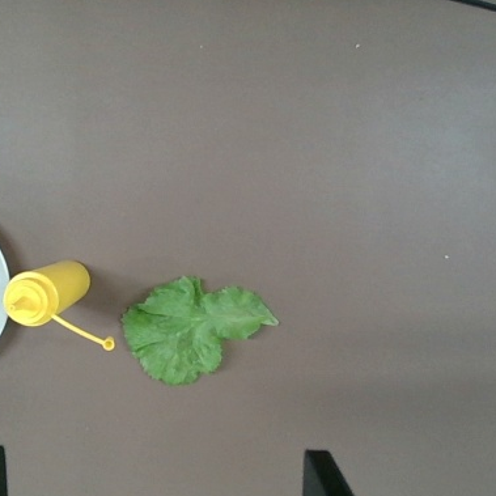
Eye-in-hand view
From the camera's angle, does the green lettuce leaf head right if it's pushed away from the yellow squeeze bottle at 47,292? yes
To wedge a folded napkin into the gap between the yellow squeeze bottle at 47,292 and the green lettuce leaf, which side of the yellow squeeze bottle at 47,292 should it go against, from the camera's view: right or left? right
